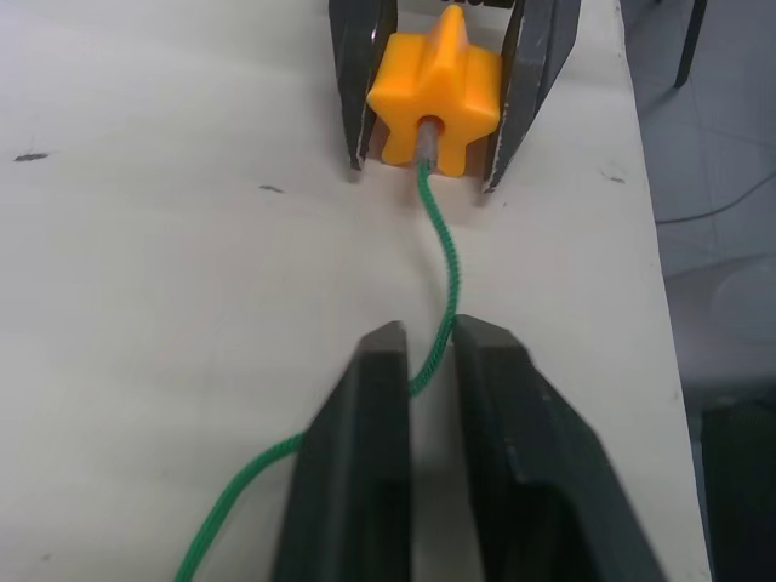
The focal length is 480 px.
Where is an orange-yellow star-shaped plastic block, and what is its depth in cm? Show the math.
Location: (434, 75)
Opposite edges: (377, 75), (499, 99)
Apparent span = sqrt((499 - 377)^2 + (99 - 75)^2) = 124 px
Physical span: about 3.0 cm
Distance from the camera = focal length * physical span / apparent span = 480 * 3.0 / 124 = 11.6 cm
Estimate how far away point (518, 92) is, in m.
0.112
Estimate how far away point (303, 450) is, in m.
0.068
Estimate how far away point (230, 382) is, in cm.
9.8
